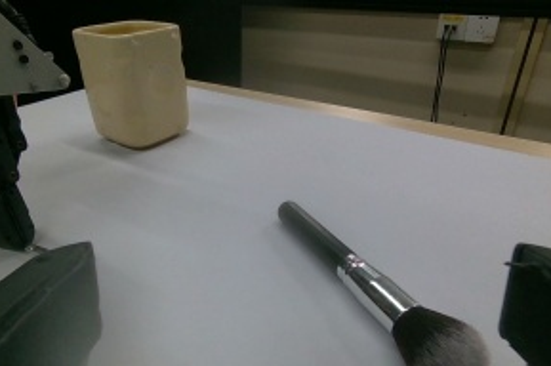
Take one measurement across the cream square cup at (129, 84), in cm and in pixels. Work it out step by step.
Real size: about 9.6 cm
Endpoints: (87, 90), (185, 78)
Size in the image = sqrt((185 - 87)^2 + (90 - 78)^2) = 99 px
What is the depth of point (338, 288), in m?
0.235
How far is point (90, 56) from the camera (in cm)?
37.8
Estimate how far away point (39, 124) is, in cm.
49.7
